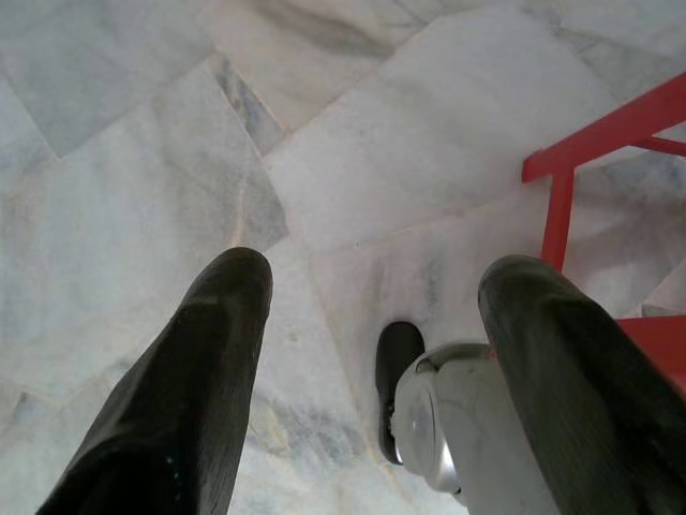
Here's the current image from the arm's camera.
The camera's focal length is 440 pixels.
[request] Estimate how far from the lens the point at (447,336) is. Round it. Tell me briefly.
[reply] The point at (447,336) has a depth from the camera of 0.64 meters.
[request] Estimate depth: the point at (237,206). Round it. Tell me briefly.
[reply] The point at (237,206) sits 0.68 meters from the camera.
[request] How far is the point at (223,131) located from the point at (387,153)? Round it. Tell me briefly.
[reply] The Euclidean distance from the point at (223,131) to the point at (387,153) measures 0.27 meters.
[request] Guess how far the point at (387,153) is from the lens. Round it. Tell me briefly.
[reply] From where the picture was taken, the point at (387,153) is about 0.68 meters away.
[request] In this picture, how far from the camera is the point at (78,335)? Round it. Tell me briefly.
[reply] The point at (78,335) sits 0.67 meters from the camera.
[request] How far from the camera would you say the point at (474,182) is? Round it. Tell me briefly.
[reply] The point at (474,182) sits 0.66 meters from the camera.
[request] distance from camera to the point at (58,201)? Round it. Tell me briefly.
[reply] Looking through the camera, the point at (58,201) is about 0.70 meters away.
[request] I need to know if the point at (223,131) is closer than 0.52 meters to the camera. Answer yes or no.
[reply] no
